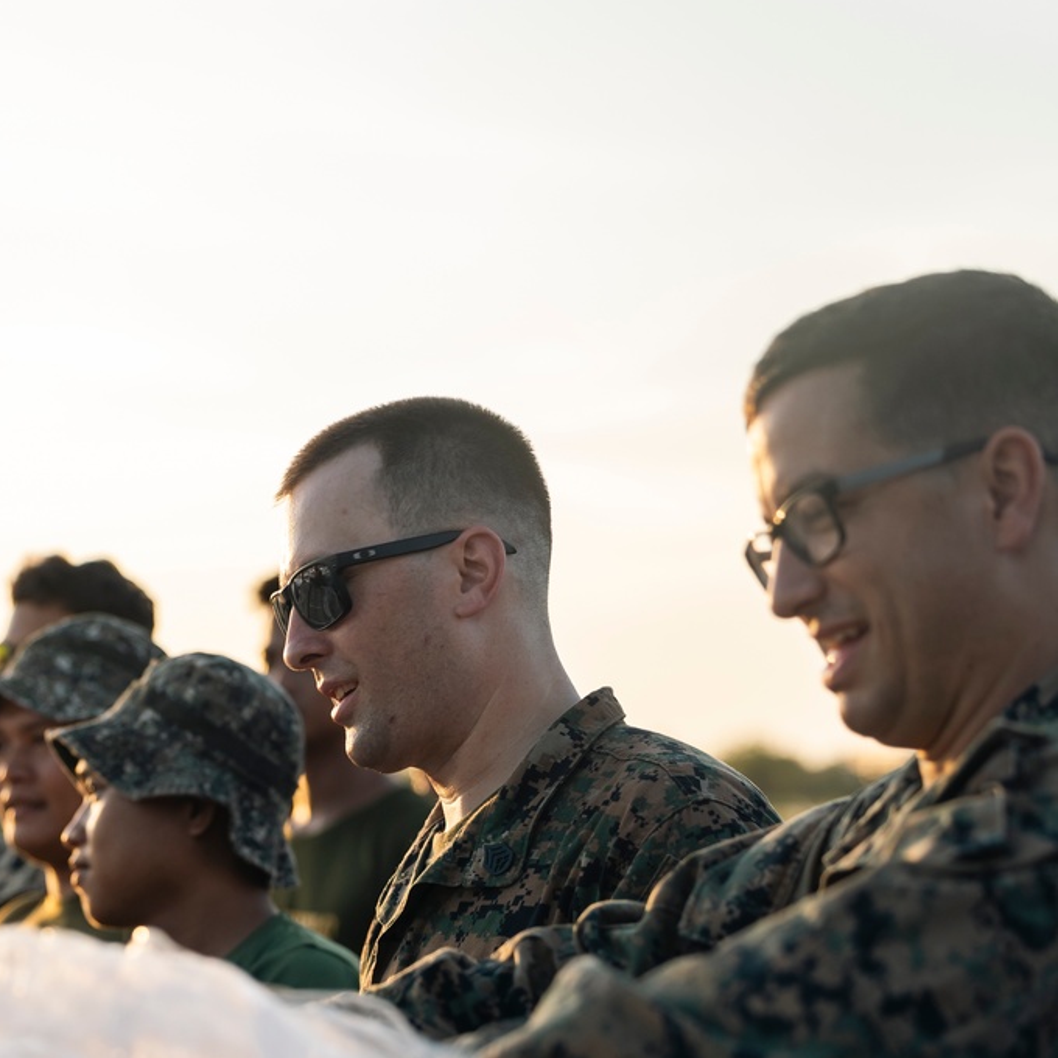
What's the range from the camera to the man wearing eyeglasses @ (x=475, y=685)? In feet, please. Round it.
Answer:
7 feet.
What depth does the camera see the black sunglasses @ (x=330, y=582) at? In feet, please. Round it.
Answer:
7 feet.
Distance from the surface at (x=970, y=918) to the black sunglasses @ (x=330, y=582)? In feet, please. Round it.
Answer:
3 feet.
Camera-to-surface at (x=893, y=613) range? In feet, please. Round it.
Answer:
5 feet.
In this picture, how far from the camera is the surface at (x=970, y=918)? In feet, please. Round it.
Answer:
5 feet.
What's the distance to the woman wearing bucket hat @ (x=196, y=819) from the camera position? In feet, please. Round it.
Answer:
8 feet.
